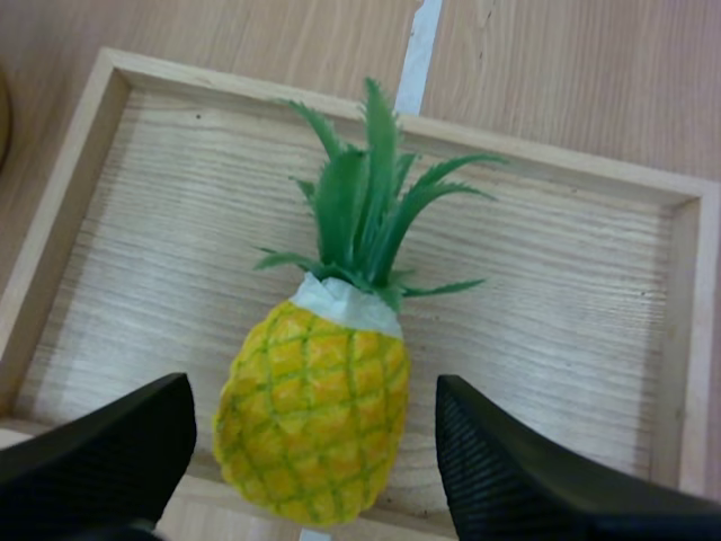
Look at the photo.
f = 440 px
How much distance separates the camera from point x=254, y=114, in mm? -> Depth: 189 millimeters.
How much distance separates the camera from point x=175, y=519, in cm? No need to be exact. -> 17 centimeters from the camera.
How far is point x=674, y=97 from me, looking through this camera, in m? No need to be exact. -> 0.21 meters or so.
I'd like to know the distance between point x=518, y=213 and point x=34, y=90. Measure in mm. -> 228 millimeters or so.
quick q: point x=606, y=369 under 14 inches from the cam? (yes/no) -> yes
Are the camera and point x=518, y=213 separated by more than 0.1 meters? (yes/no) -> yes
